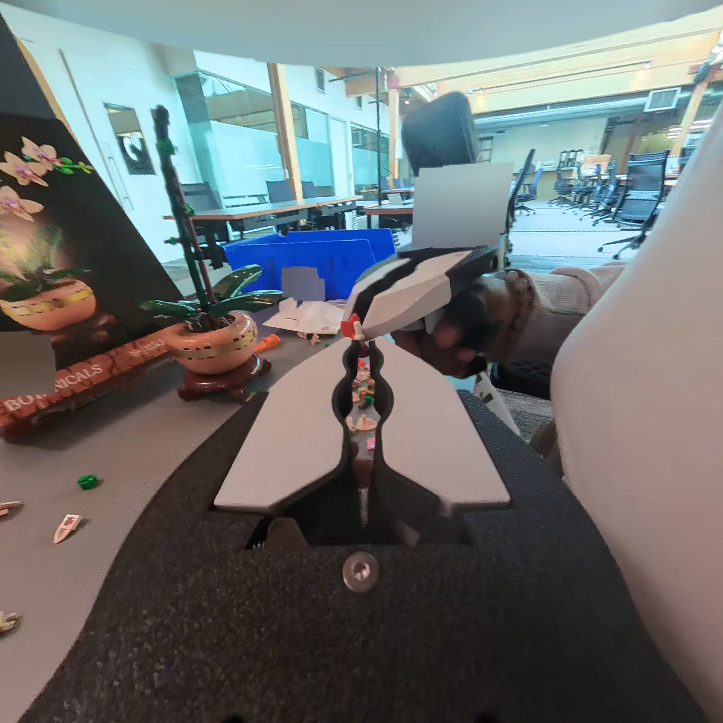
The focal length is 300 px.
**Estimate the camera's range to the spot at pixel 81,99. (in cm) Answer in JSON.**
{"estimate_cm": 352}

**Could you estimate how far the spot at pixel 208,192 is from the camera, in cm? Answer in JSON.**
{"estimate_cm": 300}

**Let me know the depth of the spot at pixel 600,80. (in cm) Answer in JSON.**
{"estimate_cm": 472}

